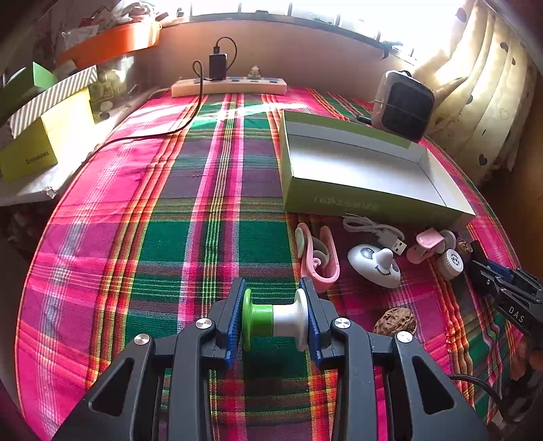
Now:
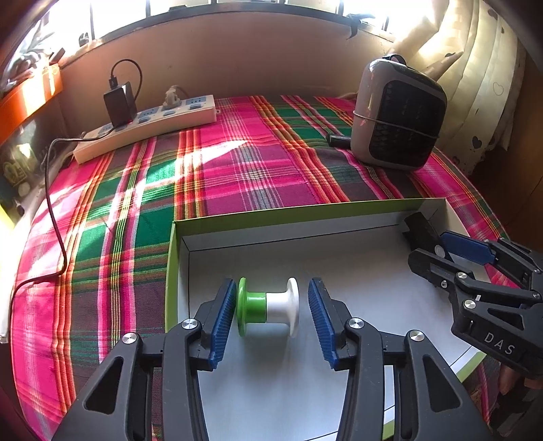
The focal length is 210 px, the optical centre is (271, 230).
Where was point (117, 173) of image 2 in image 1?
[217, 103]
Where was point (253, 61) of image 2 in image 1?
[311, 64]
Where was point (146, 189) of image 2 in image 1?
[245, 111]
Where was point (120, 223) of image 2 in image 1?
[229, 120]
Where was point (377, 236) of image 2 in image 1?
[382, 156]
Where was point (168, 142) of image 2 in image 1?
[253, 97]
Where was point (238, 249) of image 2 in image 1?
[308, 138]
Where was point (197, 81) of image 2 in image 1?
[268, 68]
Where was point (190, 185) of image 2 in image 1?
[276, 115]
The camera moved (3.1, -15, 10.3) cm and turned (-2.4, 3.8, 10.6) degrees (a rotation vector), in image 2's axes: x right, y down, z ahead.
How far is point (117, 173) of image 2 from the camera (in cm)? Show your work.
Match in image 1: (217, 103)
Lens distortion: too large to triangulate
Estimated depth ≈ 20.4 cm
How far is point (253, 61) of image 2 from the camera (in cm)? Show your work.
Match in image 1: (311, 64)
Lens distortion: too large to triangulate
Estimated depth ≈ 33.3 cm
